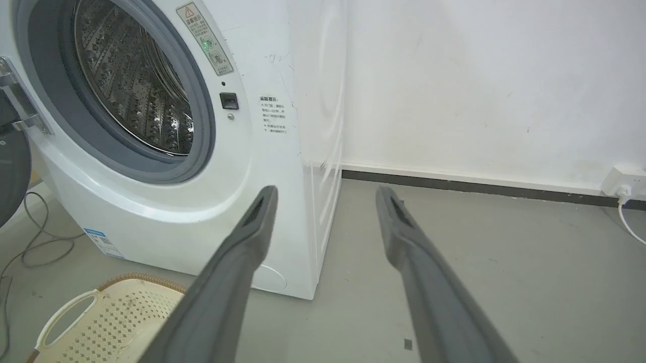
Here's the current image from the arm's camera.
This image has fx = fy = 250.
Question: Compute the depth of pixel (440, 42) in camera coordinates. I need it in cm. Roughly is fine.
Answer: Its depth is about 65 centimetres.

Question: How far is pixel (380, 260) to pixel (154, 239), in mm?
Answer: It's about 562 millimetres.

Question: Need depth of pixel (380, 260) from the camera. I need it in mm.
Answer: Roughly 682 millimetres.

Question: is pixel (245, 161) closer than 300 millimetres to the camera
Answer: No.

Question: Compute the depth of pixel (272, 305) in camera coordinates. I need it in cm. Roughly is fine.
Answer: Maybe 59 centimetres.

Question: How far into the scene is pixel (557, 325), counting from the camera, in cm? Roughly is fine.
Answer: Roughly 53 centimetres from the viewpoint.

